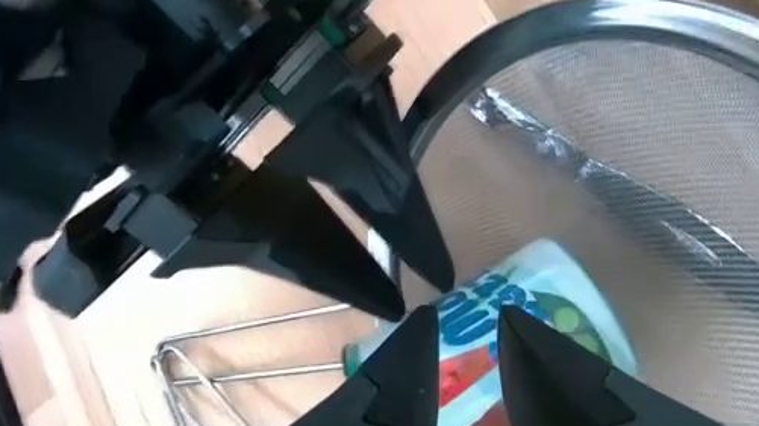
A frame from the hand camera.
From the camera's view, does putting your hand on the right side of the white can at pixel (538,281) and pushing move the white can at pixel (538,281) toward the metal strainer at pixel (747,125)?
no
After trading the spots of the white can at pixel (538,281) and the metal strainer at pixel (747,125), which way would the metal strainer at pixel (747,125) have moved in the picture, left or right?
left
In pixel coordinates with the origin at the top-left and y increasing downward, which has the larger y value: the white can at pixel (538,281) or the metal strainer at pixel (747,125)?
the white can
